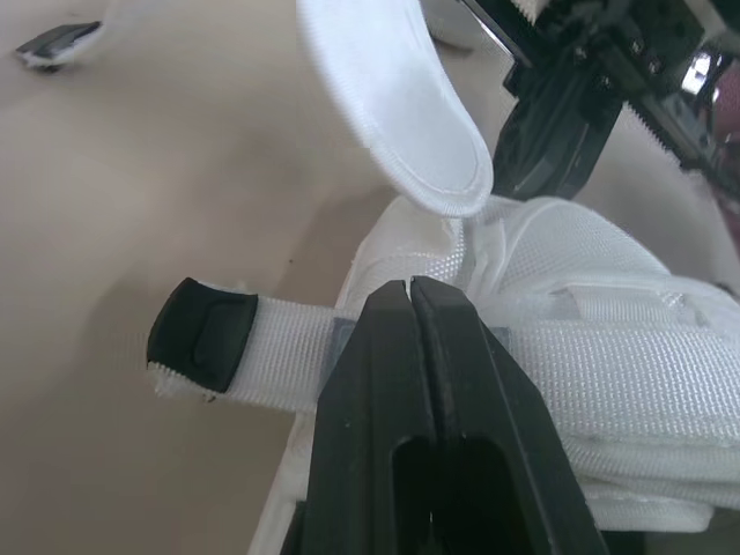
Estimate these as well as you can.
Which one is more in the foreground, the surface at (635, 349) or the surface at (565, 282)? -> The surface at (635, 349)
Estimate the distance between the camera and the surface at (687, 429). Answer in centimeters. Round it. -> 8 cm
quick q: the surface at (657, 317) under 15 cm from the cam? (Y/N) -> Y
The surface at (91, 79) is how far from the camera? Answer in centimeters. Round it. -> 16 cm
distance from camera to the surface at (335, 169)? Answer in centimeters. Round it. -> 18 cm
